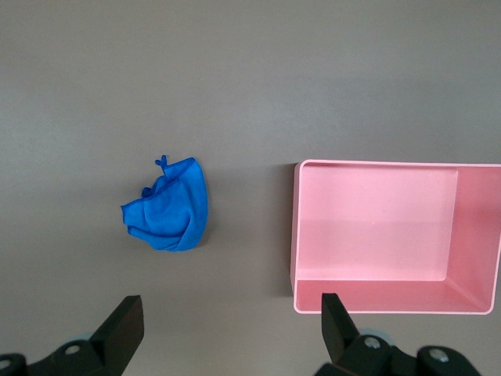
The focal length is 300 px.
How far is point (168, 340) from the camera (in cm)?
59.0
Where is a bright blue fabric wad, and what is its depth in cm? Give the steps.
Position in the image: (167, 218)
Opposite edges: (147, 241), (201, 169)
Span in the image = √((201 − 147)² + (241 − 169)²) = 90 px
True span ≈ 15.5 cm
Depth = focal length × true span / span in the image = 300 × 15.5 / 90 = 51.7 cm
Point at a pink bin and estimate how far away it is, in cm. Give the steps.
Position in the image: (399, 238)
Opposite edges: (394, 312), (398, 163)
Span in the image = √((398 − 394)² + (312 − 163)²) = 149 px
True span ≈ 25.7 cm
Depth = focal length × true span / span in the image = 300 × 25.7 / 149 = 51.7 cm
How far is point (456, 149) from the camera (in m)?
0.551
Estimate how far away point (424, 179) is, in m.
0.553
